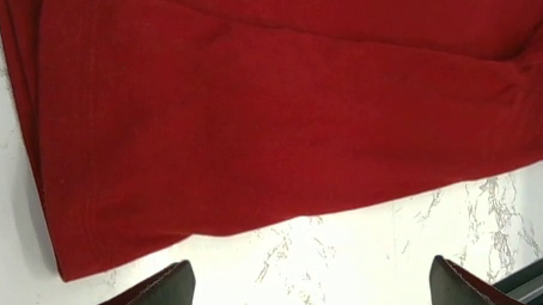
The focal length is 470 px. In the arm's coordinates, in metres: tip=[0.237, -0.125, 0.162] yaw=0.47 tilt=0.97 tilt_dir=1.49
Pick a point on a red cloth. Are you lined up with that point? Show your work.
Red cloth: pixel (220, 77)
Spot straight below the gripper: (156, 221)
Error right in the image ≈ 0.041 m
Error up in the image ≈ 0.082 m
Image right, in the arm's axes = (cos(yaw), sin(yaw)) = (cos(0.47), sin(0.47)) = (0.892, 0.453)
Image up, in the arm's axes = (-sin(yaw), cos(yaw)) = (-0.453, 0.892)
Move = error right × image right + error up × image up = 0.041 × (0.892, 0.453) + 0.082 × (-0.453, 0.892) = (-0.001, 0.092) m
Goal = tip + move = (0.237, -0.125) + (-0.001, 0.092) = (0.236, -0.033) m
Length of the move = √((-0.001)² + 0.092²) = 0.092 m
Lined up (within 0.02 m)? 0.092 ≥ 0.02, so no
